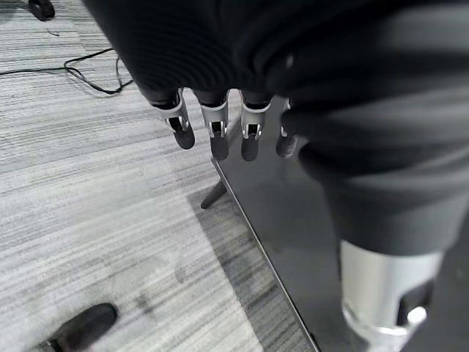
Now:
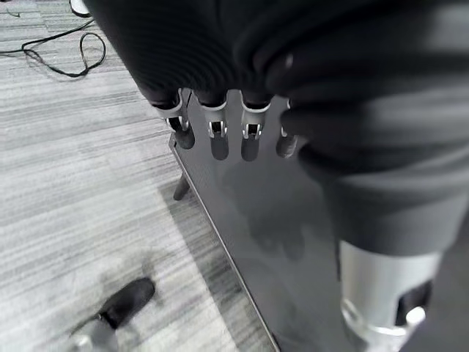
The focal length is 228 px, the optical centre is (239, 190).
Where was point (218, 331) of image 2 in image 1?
[246, 334]
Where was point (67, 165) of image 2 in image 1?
[105, 176]
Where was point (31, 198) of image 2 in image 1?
[74, 206]
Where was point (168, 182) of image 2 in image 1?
[196, 191]
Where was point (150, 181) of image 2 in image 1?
[180, 191]
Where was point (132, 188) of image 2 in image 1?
[164, 197]
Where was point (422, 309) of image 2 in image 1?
on the gripper
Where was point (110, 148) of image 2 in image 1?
[143, 160]
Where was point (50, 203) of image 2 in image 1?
[92, 211]
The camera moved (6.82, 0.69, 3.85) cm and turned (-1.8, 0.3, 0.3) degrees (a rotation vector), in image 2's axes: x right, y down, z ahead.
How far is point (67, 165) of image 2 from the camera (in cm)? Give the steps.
In image 1: (105, 176)
Lens distortion: small
Without the rotation = (105, 176) rotated by (1.8, -0.3, -0.3) degrees = (103, 169)
Parallax in x = 103 - 67 = 36 px
Pixels from centre = 103 - 239 = -136 px
Depth = (focal length * move right - pixels from centre * move ahead) / parallax = (228 * 6.82 - (-136) * 3.85) / 36 = (1554.96 - (-523.6)) / 36 = 2078.56 / 36 = 57.7 cm
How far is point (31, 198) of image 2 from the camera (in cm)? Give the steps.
In image 1: (74, 206)
Lens distortion: small
Without the rotation = (74, 206) rotated by (1.8, -0.3, -0.3) degrees = (73, 200)
Parallax in x = 73 - 31 = 42 px
Pixels from centre = 73 - 239 = -166 px
Depth = (focal length * move right - pixels from centre * move ahead) / parallax = (228 * 6.82 - (-166) * 3.85) / 42 = (1554.96 - (-639.1)) / 42 = 2194.06 / 42 = 52.2 cm
